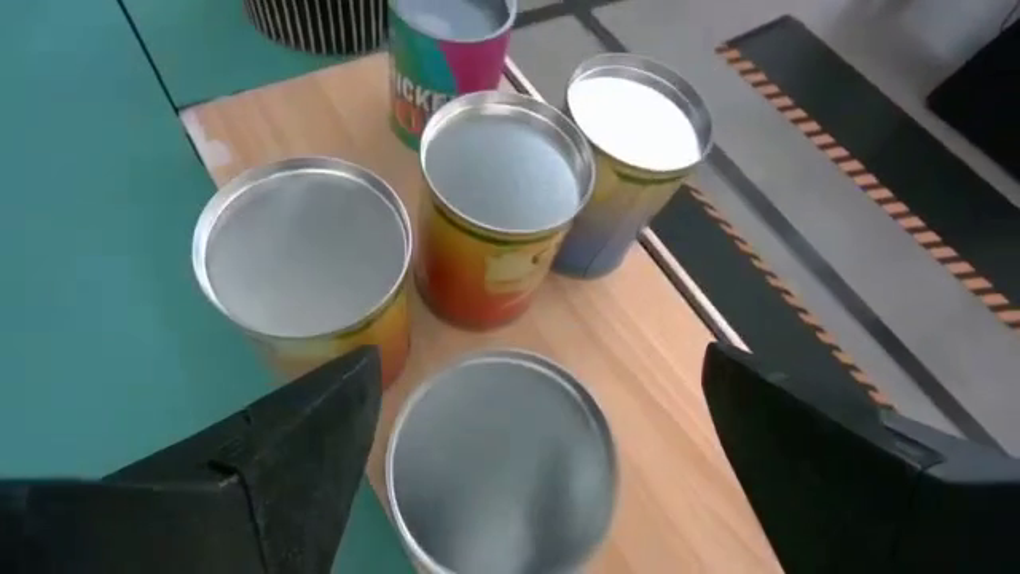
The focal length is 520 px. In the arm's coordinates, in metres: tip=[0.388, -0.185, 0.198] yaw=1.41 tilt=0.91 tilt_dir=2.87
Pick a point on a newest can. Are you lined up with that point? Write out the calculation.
Newest can: pixel (501, 463)
Spot straight below the gripper: (517, 433)
Error right in the picture: about -0.005 m
Error up in the picture: about -0.009 m
Picture right, in the arm's axes = (cos(yaw), sin(yaw)) = (cos(1.41), sin(1.41)) = (0.160, 0.987)
Picture up, in the arm's axes = (-sin(yaw), cos(yaw)) = (-0.987, 0.160)
Move = error right * picture right + error up * picture up = -0.005 * (0.160, 0.987) + (-0.009) * (-0.987, 0.160) = (0.008, -0.006) m
New position = tip + move = (0.388, -0.185) + (0.008, -0.006) = (0.396, -0.191) m
Length of the move = sqrt(0.008^2 + (-0.006)^2) = 0.010 m
Lined up (within 0.02 m)? 0.010 < 0.02, so yes
